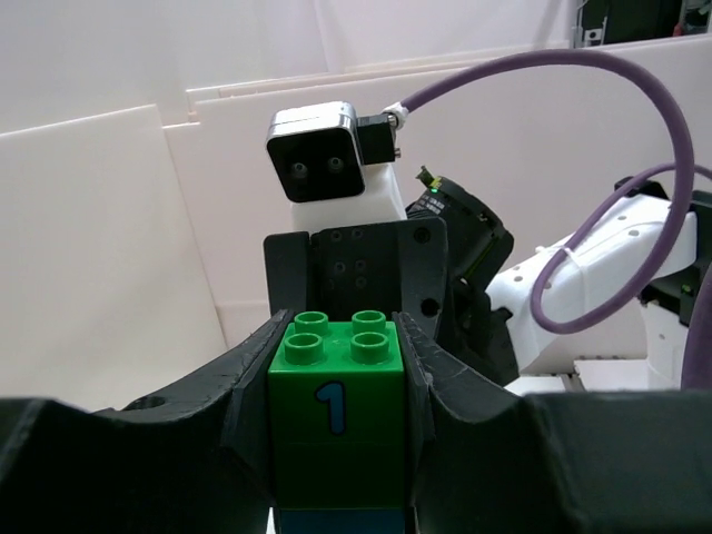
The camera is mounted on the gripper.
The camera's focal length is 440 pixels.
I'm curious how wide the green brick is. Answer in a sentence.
From the image, the width of the green brick is estimated at 3.2 cm.
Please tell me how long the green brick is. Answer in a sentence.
End to end, the green brick spans about 4.7 cm.
